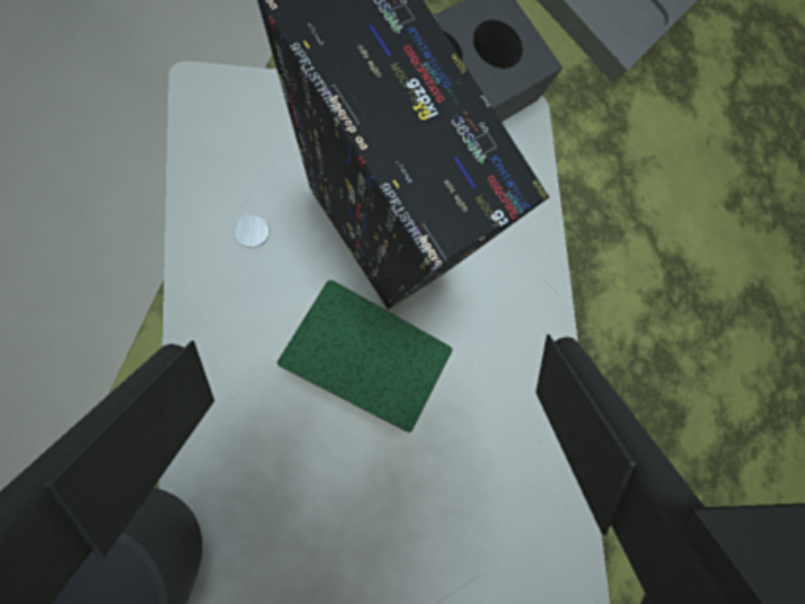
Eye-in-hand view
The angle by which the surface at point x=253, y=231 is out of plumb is 90°.
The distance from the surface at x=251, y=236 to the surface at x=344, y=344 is 11 centimetres.
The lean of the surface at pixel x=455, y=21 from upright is 90°.
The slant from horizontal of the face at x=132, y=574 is 0°.
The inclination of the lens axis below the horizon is 80°.
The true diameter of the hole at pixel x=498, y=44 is 4 centimetres.
